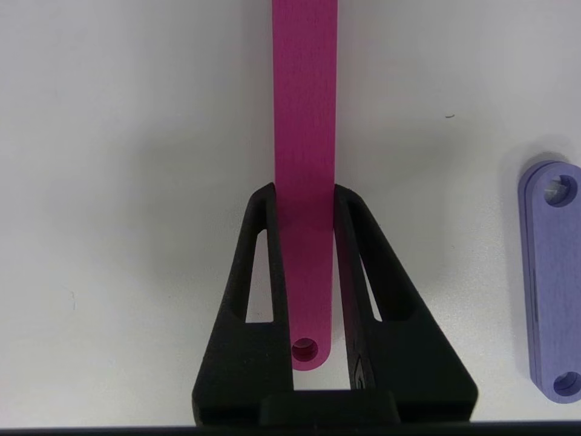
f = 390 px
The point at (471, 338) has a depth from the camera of 142 millimeters.
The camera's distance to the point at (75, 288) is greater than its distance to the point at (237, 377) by 68 millimeters.
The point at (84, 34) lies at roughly 116 millimeters from the camera.
